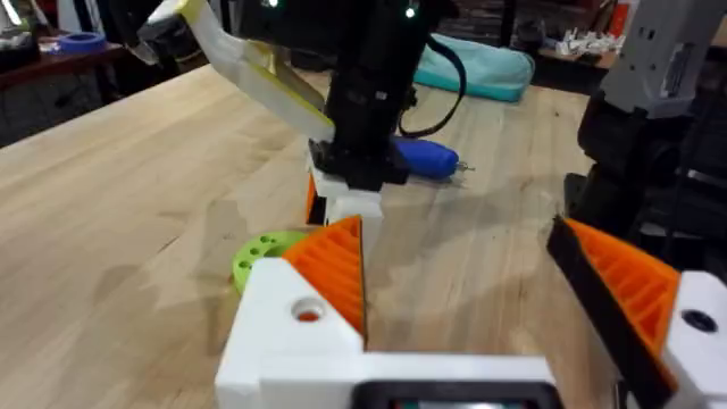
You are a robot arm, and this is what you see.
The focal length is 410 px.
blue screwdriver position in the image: (426, 158)
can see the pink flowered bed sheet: no
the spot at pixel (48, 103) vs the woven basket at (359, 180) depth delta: no woven basket in view
